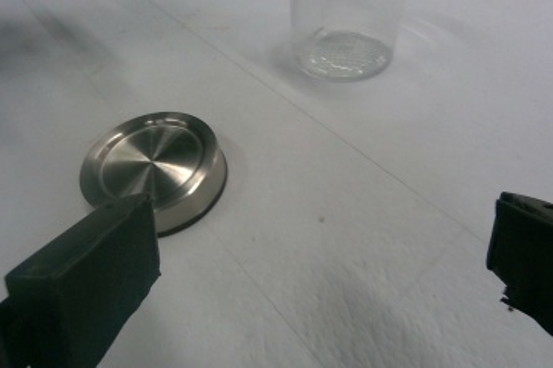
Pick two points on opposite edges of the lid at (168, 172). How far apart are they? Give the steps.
Real span ≈ 7.5 cm
Edges: (97, 141), (219, 195)
Span in the image = √((219 - 97)² + (195 - 141)²) = 133 px
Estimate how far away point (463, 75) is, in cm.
23.0
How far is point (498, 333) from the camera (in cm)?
13.4
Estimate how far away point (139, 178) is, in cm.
16.8
